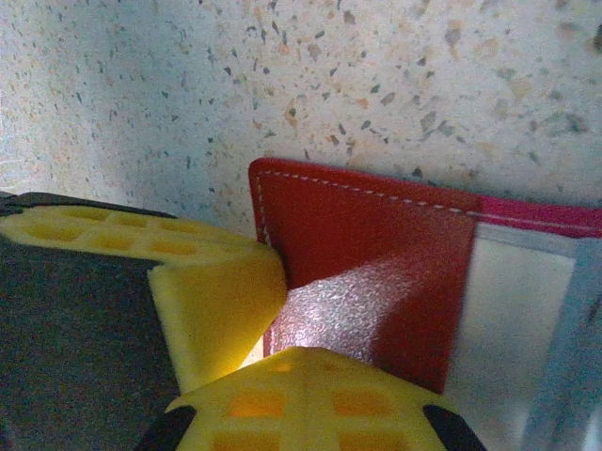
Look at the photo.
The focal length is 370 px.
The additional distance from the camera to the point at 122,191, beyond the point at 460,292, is 85 millimetres.
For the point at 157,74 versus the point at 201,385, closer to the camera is the point at 201,385.
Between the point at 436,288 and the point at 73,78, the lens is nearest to the point at 436,288.
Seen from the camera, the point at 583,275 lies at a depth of 57 millimetres.
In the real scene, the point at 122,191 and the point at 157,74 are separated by 61 millimetres, point to point.
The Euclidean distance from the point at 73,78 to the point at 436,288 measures 160 millimetres.
